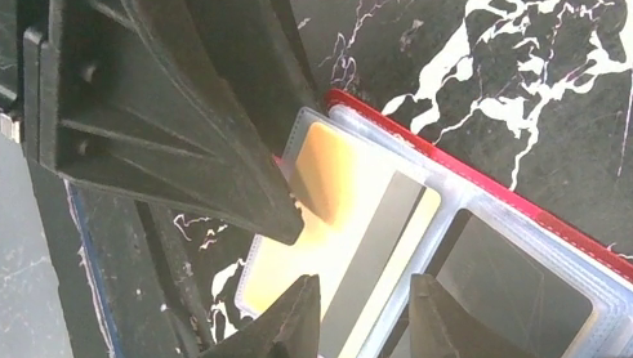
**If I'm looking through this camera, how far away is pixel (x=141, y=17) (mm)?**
Roughly 139 mm.

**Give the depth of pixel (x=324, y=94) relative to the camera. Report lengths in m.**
I'd say 0.240 m.

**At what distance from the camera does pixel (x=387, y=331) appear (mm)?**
Somewhere near 197 mm.

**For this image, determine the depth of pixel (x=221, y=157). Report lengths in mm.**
The depth is 175 mm.

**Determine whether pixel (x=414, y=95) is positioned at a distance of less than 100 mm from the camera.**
no

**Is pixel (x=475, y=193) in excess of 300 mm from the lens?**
no

